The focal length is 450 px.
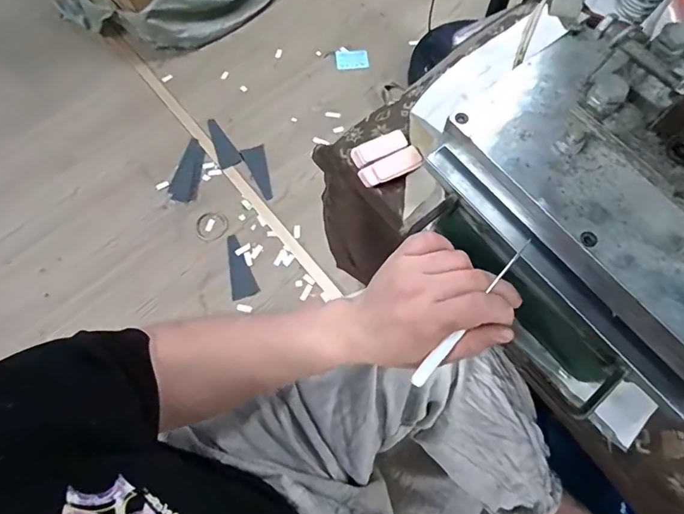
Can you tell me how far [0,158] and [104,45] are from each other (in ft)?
1.53

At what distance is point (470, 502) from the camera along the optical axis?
56.6 cm

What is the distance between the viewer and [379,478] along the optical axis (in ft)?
1.70

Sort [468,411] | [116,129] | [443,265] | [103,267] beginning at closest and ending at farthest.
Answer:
[443,265] → [468,411] → [103,267] → [116,129]

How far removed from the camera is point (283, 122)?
138.6 cm

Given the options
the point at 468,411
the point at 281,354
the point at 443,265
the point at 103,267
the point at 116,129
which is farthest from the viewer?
the point at 116,129

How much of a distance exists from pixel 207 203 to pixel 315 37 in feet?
2.15

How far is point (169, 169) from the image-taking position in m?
1.33

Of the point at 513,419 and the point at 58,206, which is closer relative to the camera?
the point at 513,419

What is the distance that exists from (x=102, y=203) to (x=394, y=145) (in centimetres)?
113.9

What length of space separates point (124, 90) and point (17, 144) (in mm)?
337

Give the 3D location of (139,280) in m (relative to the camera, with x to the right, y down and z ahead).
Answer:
(-0.527, 0.059, 1.218)

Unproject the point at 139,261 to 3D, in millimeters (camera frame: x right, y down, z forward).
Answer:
(-538, 9, 1243)

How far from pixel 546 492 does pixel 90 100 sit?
1583mm

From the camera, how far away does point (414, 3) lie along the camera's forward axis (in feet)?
4.78

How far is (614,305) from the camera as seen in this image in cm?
32.9

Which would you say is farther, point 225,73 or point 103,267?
point 225,73

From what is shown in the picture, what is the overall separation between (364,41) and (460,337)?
4.404 ft

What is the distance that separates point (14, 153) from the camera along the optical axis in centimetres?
136.4

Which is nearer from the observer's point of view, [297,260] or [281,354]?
[281,354]

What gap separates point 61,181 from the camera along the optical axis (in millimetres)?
1383

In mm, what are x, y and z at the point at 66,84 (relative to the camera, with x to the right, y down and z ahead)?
(-861, -543, 1445)

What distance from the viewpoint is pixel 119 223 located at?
1289 mm
